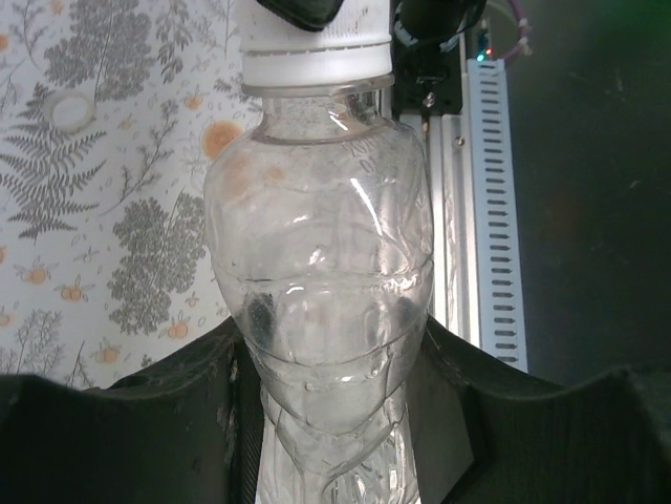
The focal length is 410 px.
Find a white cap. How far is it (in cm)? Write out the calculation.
Location: (283, 57)
Opposite edges: (241, 43), (389, 43)
Size in pixels = 389 − 241 = 148 px
Actual size ≈ 2.8 cm
Depth = focal length × actual size ÷ size in pixels = 410 × 2.8 ÷ 148 = 7.8 cm
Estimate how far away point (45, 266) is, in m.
0.35
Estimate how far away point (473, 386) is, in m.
0.07
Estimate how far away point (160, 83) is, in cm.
40.2
